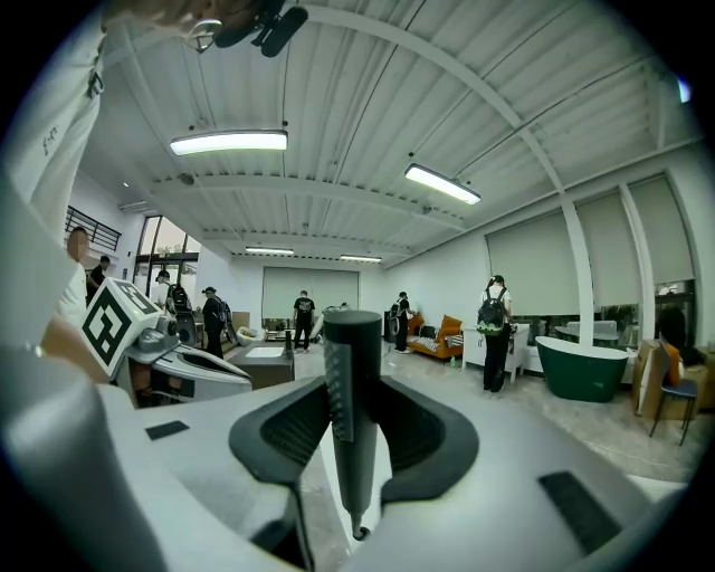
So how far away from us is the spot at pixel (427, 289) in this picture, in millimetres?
Looking through the camera, the spot at pixel (427, 289) is about 4247 mm away.
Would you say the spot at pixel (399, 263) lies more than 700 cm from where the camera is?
No
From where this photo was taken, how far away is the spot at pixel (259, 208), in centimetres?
Seen from the camera, the spot at pixel (259, 208) lies at a depth of 246.5 cm.
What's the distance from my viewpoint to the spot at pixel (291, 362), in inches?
The spot at pixel (291, 362) appears at a camera distance of 41.9 in.
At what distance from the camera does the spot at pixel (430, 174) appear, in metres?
Relative to the camera, the spot at pixel (430, 174) sits at a depth of 1.487 m.
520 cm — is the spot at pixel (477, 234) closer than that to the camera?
Yes
